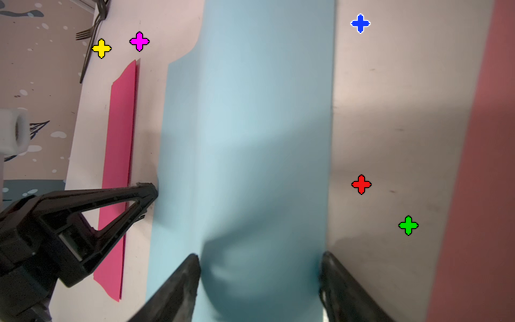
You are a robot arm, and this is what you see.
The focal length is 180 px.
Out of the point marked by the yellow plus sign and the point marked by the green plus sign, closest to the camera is the point marked by the green plus sign.
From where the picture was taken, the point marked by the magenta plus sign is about 26.4 centimetres away.
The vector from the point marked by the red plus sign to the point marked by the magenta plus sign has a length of 33.2 centimetres.
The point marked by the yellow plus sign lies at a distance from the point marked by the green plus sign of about 55.2 centimetres.
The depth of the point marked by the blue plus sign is 9.6 centimetres.
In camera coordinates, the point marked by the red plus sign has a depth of 9.0 centimetres.
